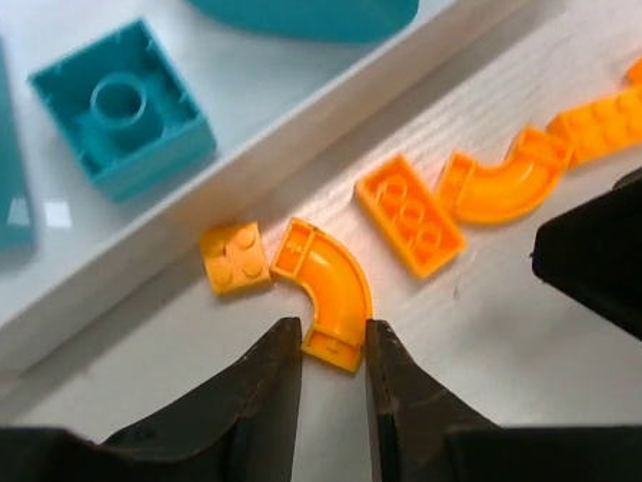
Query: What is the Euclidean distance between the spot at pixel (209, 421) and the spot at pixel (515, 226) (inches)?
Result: approximately 4.4 in
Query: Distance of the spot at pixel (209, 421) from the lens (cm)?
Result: approximately 8.1 cm
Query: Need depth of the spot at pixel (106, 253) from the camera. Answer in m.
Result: approximately 0.121 m
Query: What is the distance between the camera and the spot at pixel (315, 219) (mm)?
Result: approximately 161 mm
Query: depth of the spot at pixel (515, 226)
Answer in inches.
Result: approximately 6.3 in
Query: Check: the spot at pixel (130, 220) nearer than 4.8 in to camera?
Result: no
